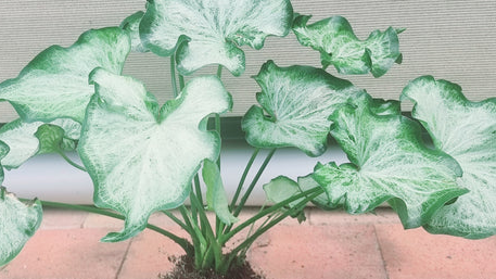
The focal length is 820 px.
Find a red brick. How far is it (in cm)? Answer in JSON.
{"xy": [450, 260], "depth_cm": 70.4}
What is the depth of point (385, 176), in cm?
46.8
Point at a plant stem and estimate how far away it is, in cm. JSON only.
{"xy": [269, 212], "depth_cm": 54.2}
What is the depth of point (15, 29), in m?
0.776
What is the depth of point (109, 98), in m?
0.457
